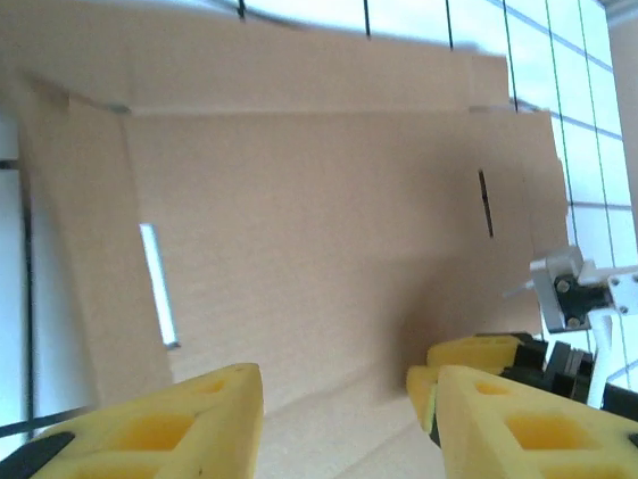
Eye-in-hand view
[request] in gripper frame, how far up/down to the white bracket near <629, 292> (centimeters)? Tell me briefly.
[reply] You'd move 4.9 centimeters down.
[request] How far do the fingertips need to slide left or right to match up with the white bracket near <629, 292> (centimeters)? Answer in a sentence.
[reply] The side offset from the fingertips to the white bracket near <629, 292> works out to 13.2 centimeters right.
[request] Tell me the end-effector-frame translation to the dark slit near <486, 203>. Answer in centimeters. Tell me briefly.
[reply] Shift 12.1 centimeters right, 8.6 centimeters down and 28.8 centimeters forward.
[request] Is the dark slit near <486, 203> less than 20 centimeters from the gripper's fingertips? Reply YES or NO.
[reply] NO
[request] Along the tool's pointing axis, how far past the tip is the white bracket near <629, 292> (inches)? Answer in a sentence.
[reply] The axial distance from the jaws to the white bracket near <629, 292> is 4.1 inches.
